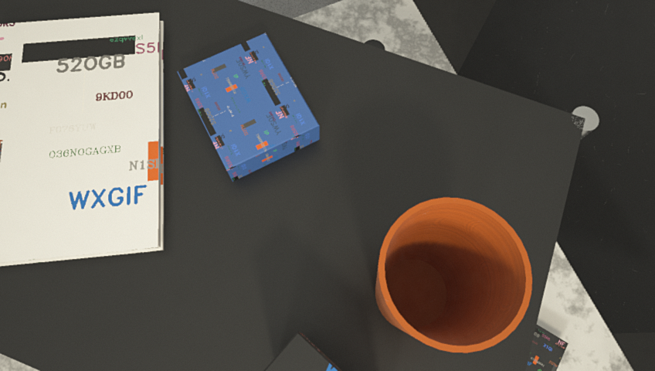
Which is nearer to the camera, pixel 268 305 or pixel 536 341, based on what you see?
pixel 268 305

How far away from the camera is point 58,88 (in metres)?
0.367

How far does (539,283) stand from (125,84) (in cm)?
33.9

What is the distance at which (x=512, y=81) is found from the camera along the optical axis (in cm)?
107.6

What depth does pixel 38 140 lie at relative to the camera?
1.160ft

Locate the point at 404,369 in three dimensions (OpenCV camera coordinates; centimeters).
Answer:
(5.1, 12.2, 32.1)

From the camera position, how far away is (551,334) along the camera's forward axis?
59.8 cm

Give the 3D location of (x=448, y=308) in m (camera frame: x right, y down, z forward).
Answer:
(0.081, 0.082, 0.322)

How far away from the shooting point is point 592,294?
3.652 feet

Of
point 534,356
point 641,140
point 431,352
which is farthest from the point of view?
point 641,140

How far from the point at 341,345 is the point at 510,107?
0.225 meters

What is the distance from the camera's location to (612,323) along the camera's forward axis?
3.546 feet

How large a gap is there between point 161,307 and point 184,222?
60 millimetres

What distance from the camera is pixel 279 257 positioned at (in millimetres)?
342

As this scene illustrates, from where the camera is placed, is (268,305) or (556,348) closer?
(268,305)

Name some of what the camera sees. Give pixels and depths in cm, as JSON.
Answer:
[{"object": "cup", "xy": [453, 275], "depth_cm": 31.7}, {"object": "box", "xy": [249, 106], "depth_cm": 34.9}]

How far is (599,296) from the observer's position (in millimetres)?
1087

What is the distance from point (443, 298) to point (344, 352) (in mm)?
77
